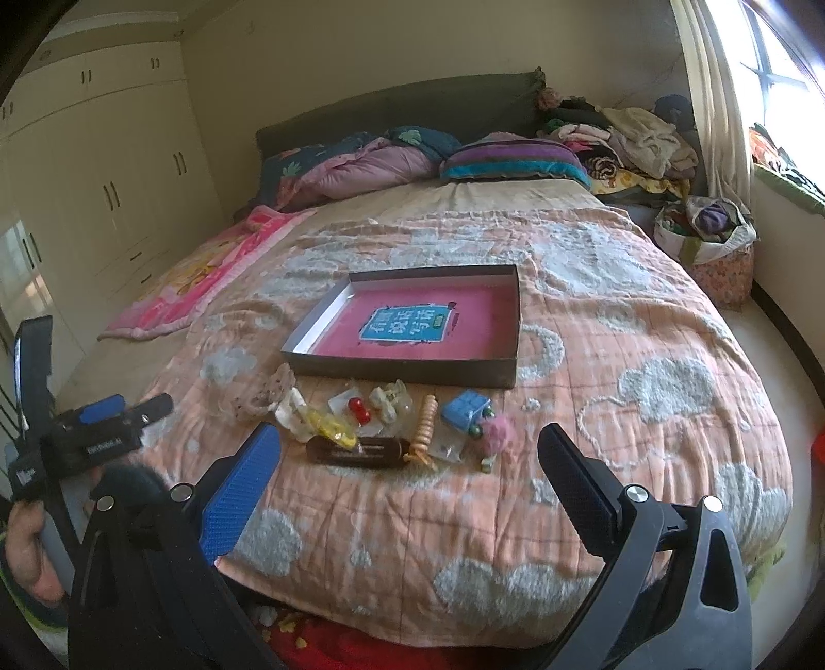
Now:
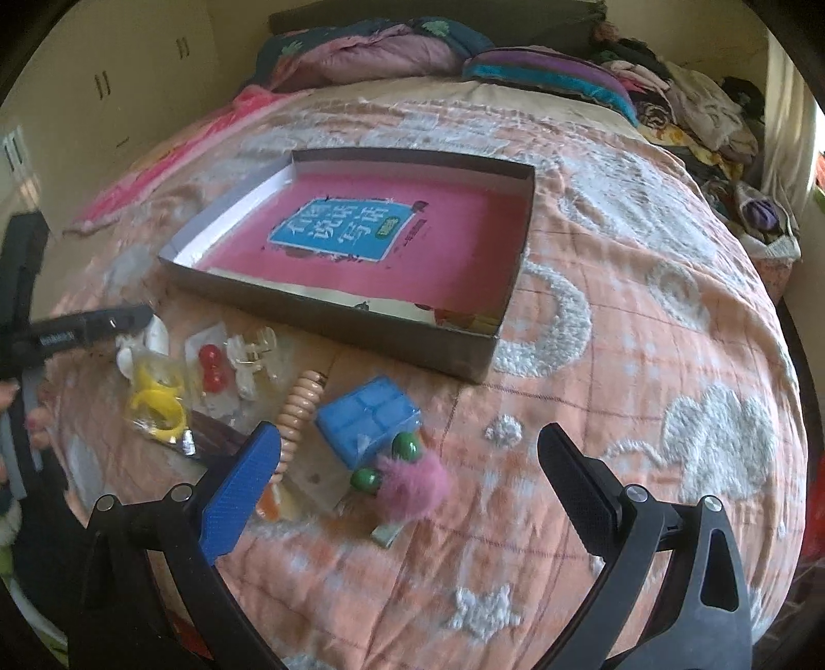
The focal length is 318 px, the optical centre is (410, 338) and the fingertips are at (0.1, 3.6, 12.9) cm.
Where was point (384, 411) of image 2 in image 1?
[474, 401]
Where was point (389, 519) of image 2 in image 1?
[490, 447]
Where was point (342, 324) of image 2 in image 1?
[435, 370]
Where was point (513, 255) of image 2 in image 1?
[514, 323]
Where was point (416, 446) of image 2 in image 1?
[493, 413]
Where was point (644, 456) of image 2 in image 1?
[610, 402]
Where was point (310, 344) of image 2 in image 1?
[417, 388]
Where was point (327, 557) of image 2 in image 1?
[460, 484]
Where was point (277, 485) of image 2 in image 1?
[424, 457]
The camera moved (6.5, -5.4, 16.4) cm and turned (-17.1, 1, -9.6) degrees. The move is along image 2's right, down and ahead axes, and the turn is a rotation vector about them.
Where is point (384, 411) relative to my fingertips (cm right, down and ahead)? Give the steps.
Same point in image 1: (474, 401)
Lens distortion: small
Corrected for the turn = (474, 401) rotated by (17.1, -1, 9.6) degrees = (464, 315)
Shift in y = 315 − 411 = -96 px
Pixels from centre = 315 − 338 = -23 px
Depth = (focal length × move down − pixels from centre × move ahead) ÷ shift = (318 × (-5.4) − (-23) × 16.4) ÷ (-96) = (-1717.2 − (-377.2)) ÷ (-96) = -1340 ÷ (-96) = 14.0 cm
Right of the camera = (x − centre x) × depth ÷ focal length = (384 − 410) × 14.0 ÷ 318 = -1.1 cm
Down from the camera = (y − centre y) × depth ÷ focal length = (411 − 338) × 14.0 ÷ 318 = 3.2 cm
From the fingertips = (right, down, depth) − fingertips = (-1.1, 3.2, 14.0) − (0.1, 3.6, 12.9) = (-1.2, -0.4, 1.1) cm
Between the fingers? maybe
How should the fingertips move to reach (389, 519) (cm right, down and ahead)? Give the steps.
Same point in image 1: (490, 447)
Lens distortion: large, but it mostly cancels out here
Corrected for the turn = (490, 447) rotated by (17.1, -1, 9.6) degrees = (469, 359)
Shift in y = 359 − 519 = -160 px
Pixels from centre = 359 − 338 = 21 px
Depth = (focal length × move down − pixels from centre × move ahead) ÷ shift = (318 × (-5.4) − 21 × 16.4) ÷ (-160) = (-1717.2 − 344.4) ÷ (-160) = -2061.6 ÷ (-160) = 12.9 cm
Right of the camera ≈ -1.0 cm
Down from the camera ≈ 8.4 cm
From the fingertips = (right, down, depth) − fingertips = (-1.0, 8.4, 12.9) − (0.1, 3.6, 12.9) = (-1.1, 4.8, 0.0) cm
Between the fingers? no
